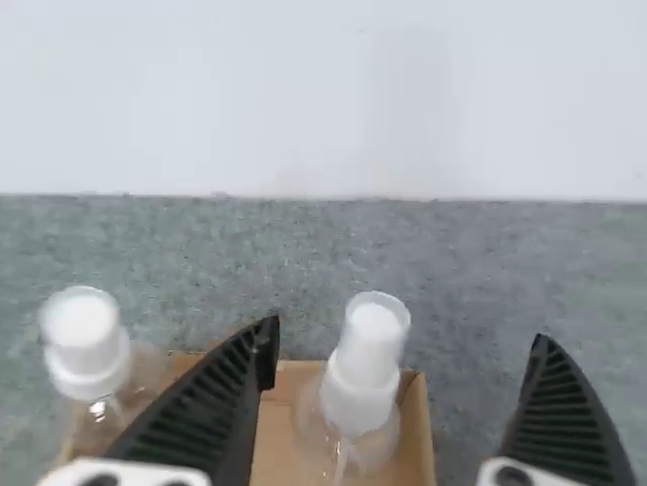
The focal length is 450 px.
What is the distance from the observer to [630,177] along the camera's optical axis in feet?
1.15

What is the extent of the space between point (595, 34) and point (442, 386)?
22.0cm

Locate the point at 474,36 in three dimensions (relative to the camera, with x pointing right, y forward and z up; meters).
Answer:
(0.080, 0.259, 0.117)

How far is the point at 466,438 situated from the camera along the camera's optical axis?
25.5 cm

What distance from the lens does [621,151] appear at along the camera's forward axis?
330mm

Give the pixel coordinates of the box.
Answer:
(288, 405)

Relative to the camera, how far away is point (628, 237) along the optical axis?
34.8 cm

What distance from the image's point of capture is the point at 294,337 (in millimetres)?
286

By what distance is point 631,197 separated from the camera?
36.9 cm

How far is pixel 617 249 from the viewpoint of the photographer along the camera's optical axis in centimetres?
34.1

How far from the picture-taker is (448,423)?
0.851ft

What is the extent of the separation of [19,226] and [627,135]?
0.43 metres

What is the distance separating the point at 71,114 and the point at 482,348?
0.30m

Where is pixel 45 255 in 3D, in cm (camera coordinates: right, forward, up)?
(-19.6, 31.1, -0.8)

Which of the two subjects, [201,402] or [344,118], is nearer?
[201,402]

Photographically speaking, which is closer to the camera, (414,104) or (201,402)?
(201,402)

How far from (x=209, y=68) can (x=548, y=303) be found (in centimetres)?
26.5

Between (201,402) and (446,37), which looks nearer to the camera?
(201,402)
